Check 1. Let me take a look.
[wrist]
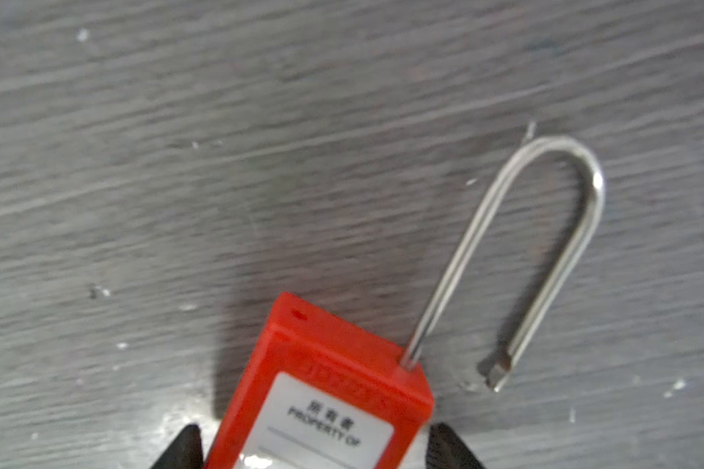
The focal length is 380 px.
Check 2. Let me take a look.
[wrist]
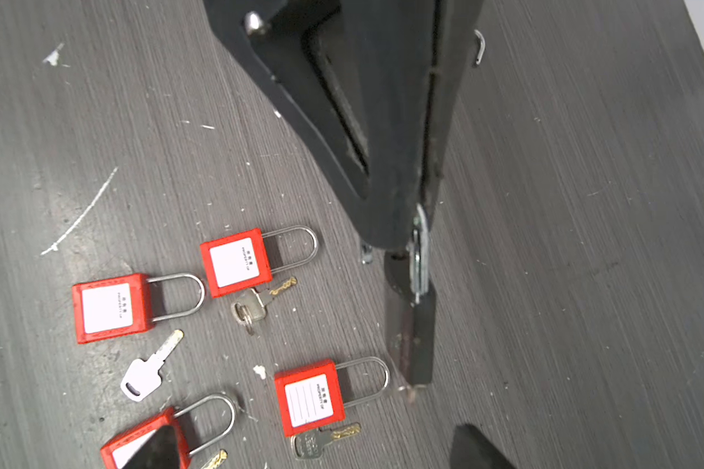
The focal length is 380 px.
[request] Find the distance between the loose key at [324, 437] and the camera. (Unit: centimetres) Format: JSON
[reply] {"answer_cm": 28.6}
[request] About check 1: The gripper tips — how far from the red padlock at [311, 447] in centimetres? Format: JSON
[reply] {"answer_cm": 1.4}
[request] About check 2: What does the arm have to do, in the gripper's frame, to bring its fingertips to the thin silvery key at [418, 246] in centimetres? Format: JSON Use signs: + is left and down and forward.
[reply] {"left_cm": -2.9, "down_cm": -3.6, "forward_cm": 2.9}
